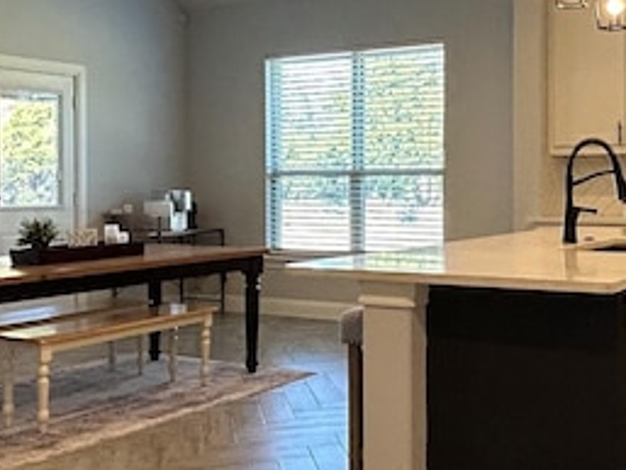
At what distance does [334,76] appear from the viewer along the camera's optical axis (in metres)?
7.63

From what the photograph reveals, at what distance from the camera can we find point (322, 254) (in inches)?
306

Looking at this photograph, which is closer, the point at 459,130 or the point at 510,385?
the point at 510,385

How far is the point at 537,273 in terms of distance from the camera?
2325mm

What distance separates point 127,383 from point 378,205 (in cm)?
287

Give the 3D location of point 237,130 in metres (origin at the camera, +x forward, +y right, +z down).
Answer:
(8.23, -0.66, -0.95)

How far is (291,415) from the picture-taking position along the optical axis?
14.7ft

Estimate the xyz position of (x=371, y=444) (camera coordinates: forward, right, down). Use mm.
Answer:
(2660, 179, 614)

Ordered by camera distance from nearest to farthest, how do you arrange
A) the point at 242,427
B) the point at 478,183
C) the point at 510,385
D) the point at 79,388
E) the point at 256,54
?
1. the point at 510,385
2. the point at 242,427
3. the point at 79,388
4. the point at 478,183
5. the point at 256,54

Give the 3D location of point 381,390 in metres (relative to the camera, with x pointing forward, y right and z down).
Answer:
(2.64, 0.21, 0.45)

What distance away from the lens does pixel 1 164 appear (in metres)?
7.11

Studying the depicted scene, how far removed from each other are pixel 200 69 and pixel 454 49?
2.67 m

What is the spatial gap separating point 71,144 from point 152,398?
327 centimetres

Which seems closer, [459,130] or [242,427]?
[242,427]

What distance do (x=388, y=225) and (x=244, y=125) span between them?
1.71 m

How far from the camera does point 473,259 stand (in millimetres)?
2792

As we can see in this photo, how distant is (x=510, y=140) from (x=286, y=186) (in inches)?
87.8

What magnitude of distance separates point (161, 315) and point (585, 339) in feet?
10.4

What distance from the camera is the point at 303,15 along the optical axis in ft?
25.4

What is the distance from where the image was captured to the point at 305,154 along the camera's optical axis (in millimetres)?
7838

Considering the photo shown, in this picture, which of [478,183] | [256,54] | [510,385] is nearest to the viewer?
[510,385]

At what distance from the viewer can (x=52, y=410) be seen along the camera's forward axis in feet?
15.6
